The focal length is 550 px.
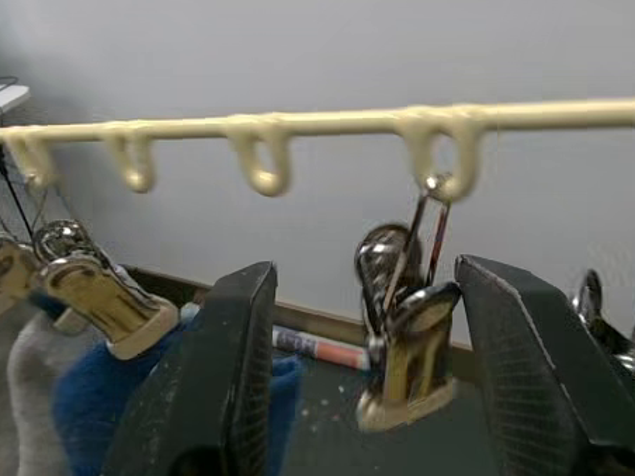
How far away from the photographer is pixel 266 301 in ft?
0.294

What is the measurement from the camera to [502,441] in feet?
0.266

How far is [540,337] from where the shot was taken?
0.232 feet

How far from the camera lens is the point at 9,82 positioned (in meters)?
1.000

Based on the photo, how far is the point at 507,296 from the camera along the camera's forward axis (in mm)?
82

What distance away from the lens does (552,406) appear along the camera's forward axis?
0.215 ft

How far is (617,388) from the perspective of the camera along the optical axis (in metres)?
0.064

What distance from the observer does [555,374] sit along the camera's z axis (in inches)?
2.59
